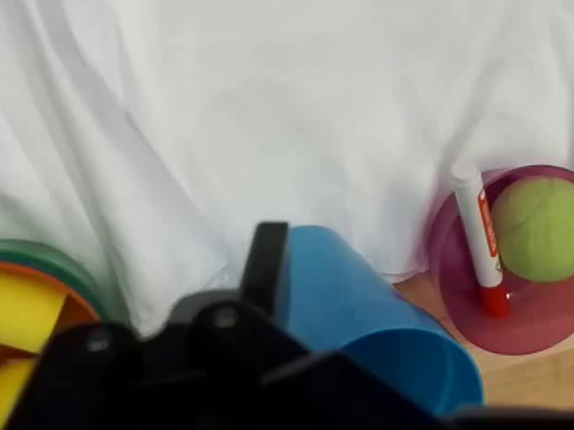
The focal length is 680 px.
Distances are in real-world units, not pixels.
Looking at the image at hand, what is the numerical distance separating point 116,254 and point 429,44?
21.7cm

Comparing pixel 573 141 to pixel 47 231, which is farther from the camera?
pixel 573 141

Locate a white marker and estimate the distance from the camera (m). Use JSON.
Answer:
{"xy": [477, 225], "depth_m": 0.389}

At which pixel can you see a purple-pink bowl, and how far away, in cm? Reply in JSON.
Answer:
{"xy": [552, 319], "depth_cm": 43.8}

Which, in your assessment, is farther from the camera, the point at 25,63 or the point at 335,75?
the point at 335,75

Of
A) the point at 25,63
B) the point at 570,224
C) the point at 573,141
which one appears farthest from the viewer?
the point at 573,141

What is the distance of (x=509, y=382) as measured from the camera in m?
0.468

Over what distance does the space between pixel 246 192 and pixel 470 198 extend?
0.425ft

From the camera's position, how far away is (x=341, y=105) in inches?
15.77

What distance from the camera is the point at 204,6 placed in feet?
1.229

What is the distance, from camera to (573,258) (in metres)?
0.401

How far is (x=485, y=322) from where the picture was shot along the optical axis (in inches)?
16.73

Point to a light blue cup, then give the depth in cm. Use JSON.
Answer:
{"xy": [342, 291], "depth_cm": 32.8}

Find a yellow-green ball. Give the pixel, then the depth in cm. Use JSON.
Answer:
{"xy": [546, 231], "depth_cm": 39.4}

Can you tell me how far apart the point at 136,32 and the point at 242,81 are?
0.203ft

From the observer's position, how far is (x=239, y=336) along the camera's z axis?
111 millimetres

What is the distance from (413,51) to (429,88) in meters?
0.025

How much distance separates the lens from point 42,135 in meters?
0.364

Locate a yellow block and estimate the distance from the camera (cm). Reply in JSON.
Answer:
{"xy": [14, 308], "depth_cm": 32.6}

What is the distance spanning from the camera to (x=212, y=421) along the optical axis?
0.387 ft

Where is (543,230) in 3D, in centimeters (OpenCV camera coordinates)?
(15.3, 0.9, 39.5)

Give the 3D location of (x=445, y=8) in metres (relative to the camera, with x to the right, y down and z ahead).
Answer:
(0.096, -0.125, 0.399)
